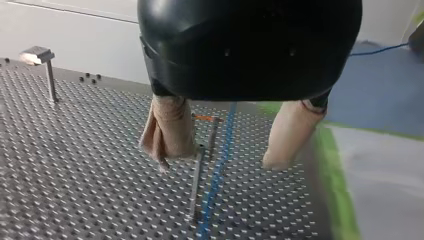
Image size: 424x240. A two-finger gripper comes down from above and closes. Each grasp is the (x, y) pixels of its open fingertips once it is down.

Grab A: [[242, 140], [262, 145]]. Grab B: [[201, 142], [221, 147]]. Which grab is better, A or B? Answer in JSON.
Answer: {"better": "B", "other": "misses"}

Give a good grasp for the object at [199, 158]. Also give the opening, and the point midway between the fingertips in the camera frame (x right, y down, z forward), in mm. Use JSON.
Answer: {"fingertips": [[196, 151], [223, 136]], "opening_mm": 48, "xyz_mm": [-6, 17, 359]}

